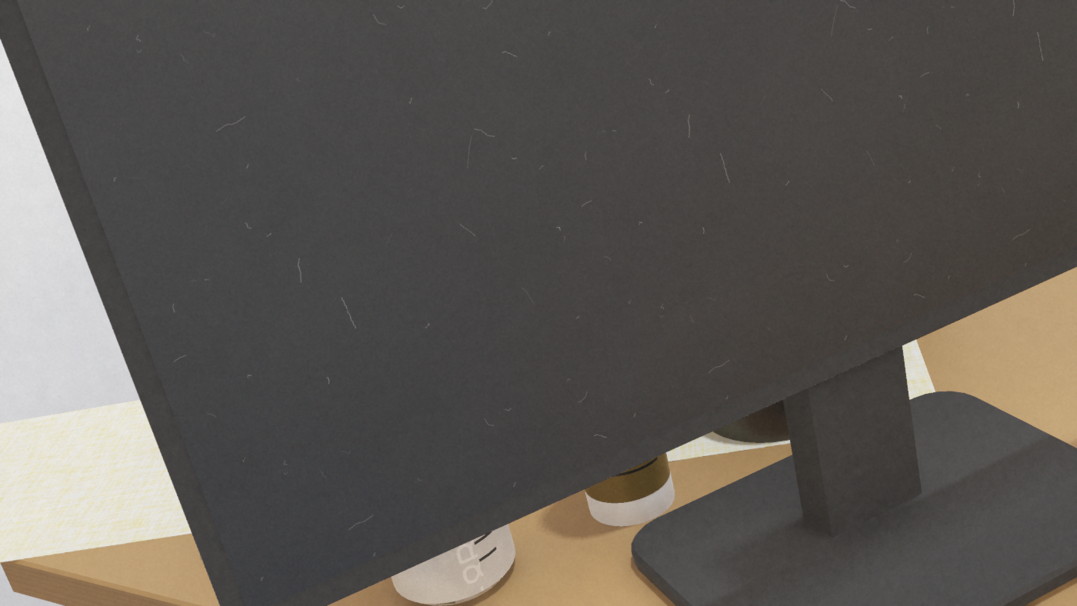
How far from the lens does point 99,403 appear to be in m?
1.267

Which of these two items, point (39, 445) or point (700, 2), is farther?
point (39, 445)

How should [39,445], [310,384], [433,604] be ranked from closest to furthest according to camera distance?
[310,384] → [433,604] → [39,445]

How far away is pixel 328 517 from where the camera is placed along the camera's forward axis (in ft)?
1.830

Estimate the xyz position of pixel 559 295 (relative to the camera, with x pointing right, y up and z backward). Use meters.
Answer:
(0.009, 0.003, -0.572)

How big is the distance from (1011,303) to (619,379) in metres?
0.393

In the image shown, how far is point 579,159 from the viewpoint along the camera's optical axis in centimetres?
55.8

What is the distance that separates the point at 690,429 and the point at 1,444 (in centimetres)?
62.6

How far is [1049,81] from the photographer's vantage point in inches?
25.51

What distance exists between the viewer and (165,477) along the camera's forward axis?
3.043 feet

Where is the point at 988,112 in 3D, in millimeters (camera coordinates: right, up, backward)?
(205, 87, -638)

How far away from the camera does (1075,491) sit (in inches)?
26.67

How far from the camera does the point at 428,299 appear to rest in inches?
21.58

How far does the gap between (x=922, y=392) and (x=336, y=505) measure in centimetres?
39.6

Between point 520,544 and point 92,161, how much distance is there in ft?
1.196

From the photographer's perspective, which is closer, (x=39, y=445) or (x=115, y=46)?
(x=115, y=46)

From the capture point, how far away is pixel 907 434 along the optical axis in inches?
27.11

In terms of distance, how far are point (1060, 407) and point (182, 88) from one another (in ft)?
1.685

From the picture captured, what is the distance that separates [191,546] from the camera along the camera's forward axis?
2.755 feet

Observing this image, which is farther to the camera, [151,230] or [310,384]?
[310,384]

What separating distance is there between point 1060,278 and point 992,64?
12.36 inches

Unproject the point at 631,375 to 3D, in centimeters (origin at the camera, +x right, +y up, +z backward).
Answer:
(4.0, -3.1, -59.9)

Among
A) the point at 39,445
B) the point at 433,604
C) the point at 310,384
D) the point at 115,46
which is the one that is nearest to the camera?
the point at 115,46
